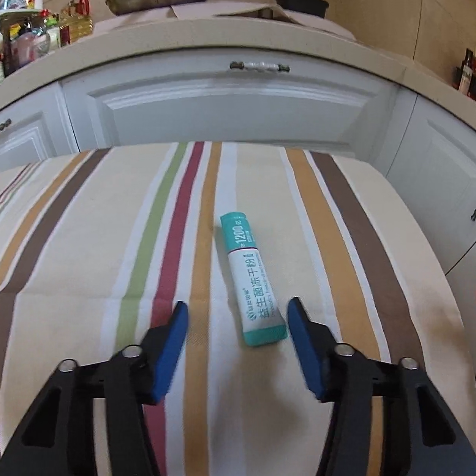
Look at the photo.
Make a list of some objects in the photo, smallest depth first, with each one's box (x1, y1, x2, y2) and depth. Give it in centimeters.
- teal white sachet: [220, 212, 287, 346], 12.1 cm
- white kitchen cabinet: [63, 48, 399, 160], 38.8 cm

